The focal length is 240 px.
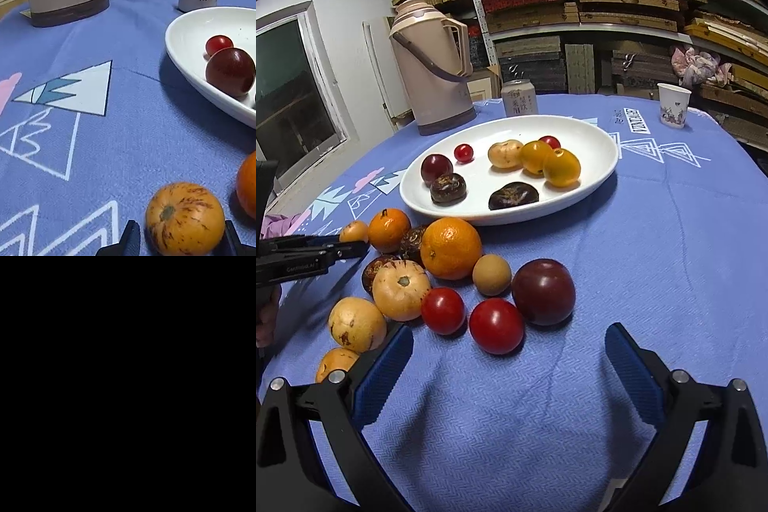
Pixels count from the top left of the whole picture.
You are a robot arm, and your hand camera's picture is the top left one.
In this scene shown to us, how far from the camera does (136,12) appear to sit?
1.240ft

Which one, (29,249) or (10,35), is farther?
(10,35)

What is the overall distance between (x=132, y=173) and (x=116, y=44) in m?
0.192

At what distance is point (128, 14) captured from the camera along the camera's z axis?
374 mm

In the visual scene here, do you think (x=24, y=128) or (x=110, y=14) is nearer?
(x=24, y=128)

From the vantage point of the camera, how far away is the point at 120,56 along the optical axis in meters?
0.263

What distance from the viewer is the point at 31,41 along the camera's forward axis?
1.130 ft

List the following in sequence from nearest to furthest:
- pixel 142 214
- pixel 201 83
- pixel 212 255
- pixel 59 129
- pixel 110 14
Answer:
1. pixel 212 255
2. pixel 142 214
3. pixel 201 83
4. pixel 59 129
5. pixel 110 14

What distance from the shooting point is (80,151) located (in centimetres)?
17.1

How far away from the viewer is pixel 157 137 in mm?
172

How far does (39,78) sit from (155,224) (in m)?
0.214

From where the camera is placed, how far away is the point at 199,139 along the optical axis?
0.543ft

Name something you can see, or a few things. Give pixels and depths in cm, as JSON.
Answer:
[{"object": "streaked orange fruit", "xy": [184, 221], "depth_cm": 9.5}]

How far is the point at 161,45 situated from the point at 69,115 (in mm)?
141

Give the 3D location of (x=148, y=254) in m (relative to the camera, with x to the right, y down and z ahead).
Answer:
(0.009, 0.066, 0.114)

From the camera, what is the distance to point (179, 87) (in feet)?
0.694

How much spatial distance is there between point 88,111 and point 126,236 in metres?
0.122

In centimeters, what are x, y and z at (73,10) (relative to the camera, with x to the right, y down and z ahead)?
(-10.4, -20.5, 38.1)
